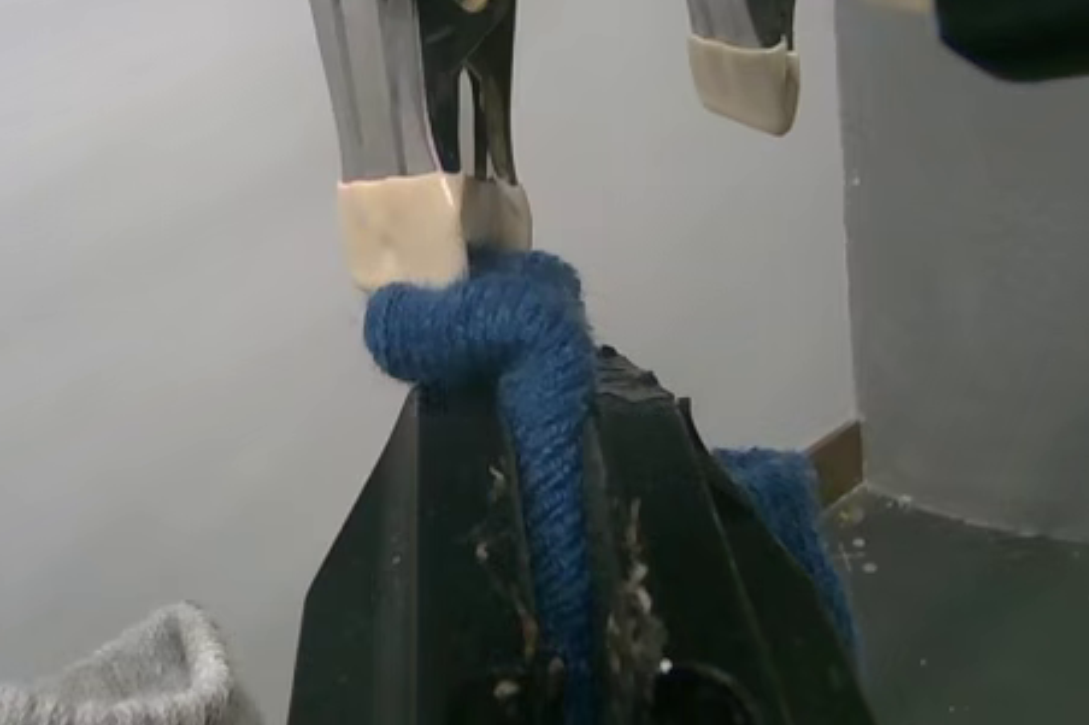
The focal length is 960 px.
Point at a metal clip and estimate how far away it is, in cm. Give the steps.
Pixel: (425, 198)
Edges: (338, 135), (510, 112)
Span in pixels = sqrt((510 - 338)**2 + (135 - 112)**2) = 174 px
Actual span ~ 1.7 cm
Distance from the camera = focal length * actual span / span in pixels = 960 * 1.7 / 174 = 9.4 cm
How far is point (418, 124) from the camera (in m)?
0.09
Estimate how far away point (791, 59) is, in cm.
14.4
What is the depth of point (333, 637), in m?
0.06
